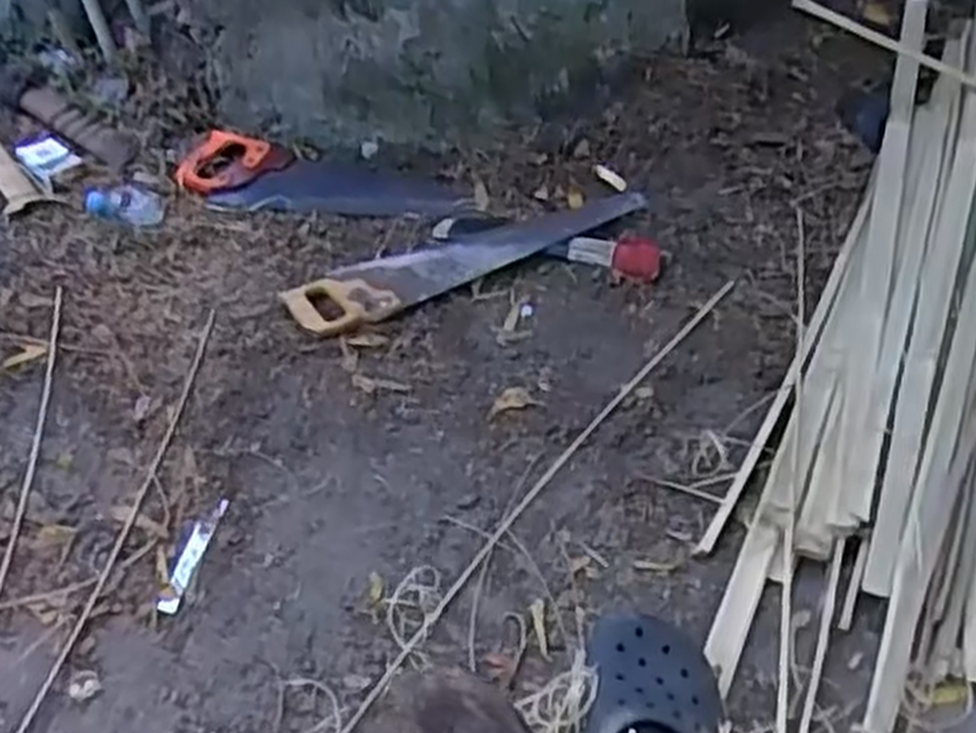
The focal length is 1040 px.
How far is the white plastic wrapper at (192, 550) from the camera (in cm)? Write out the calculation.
Edges: (221, 499), (164, 615)
Physical size ≈ 14.3 cm
Apparent size = √((221 - 164)² + (615 - 499)²) = 129 px
Depth = focal length × physical size / apparent size = 1040 × 14.3 / 129 = 115.3 cm
